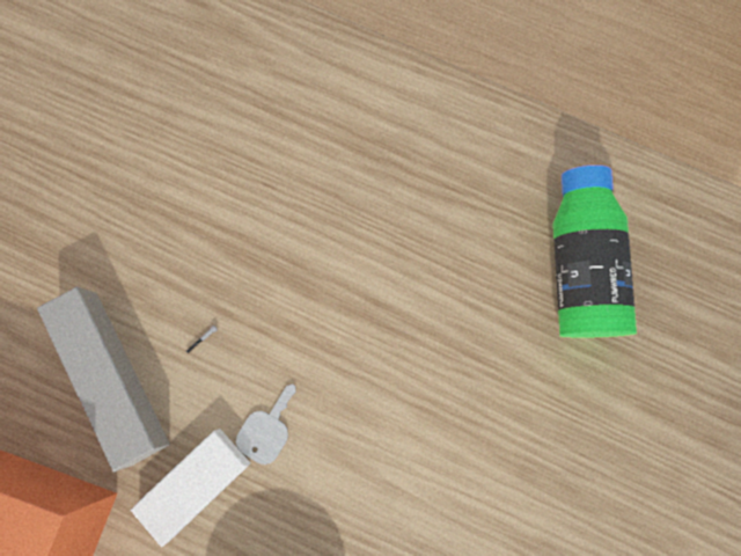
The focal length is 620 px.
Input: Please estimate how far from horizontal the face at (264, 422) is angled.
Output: 0°
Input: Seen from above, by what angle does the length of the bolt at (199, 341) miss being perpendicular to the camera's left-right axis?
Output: 50°
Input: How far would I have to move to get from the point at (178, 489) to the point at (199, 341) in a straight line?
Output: 3.5 inches
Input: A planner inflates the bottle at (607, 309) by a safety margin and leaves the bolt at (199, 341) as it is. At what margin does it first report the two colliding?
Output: 8.4 inches
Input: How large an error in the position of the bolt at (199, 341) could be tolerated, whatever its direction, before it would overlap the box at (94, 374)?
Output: 1.3 inches
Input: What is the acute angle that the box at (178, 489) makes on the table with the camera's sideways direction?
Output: 44°
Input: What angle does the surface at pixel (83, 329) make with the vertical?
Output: 90°
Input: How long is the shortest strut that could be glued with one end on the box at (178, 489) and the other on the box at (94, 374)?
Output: 0.6 inches
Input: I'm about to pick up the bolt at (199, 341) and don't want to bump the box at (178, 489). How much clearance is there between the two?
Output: 2.0 inches
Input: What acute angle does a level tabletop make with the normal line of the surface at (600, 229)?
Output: 85°
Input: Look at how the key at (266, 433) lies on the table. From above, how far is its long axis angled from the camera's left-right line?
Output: 59°
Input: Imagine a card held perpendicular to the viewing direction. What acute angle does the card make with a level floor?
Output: 10°
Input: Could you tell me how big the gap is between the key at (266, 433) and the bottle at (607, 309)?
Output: 6.5 inches
